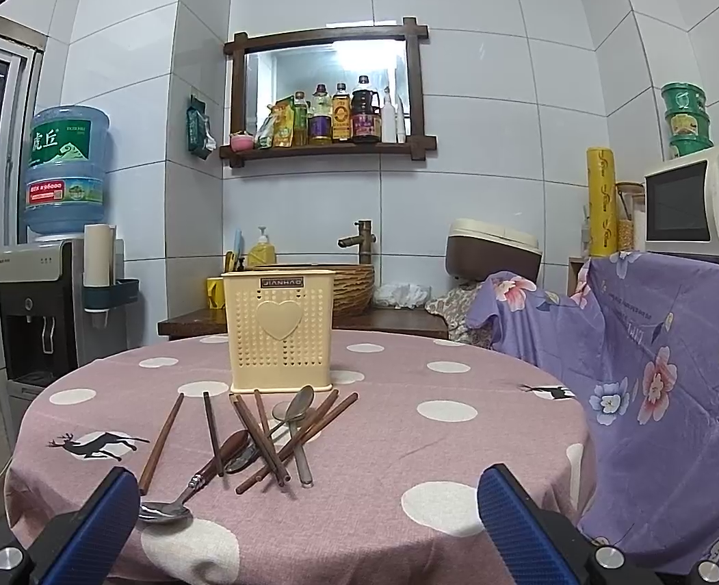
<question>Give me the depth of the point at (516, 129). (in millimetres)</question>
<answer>roughly 1371mm</answer>
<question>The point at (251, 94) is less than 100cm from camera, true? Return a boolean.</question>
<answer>false</answer>
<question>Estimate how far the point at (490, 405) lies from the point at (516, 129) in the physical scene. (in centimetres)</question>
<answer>roughly 122.3cm</answer>
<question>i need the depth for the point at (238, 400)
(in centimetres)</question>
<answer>roughly 46.1cm</answer>
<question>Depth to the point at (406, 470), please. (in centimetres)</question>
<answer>roughly 32.6cm</answer>
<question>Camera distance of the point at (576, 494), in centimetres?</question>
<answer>roughly 32.5cm</answer>
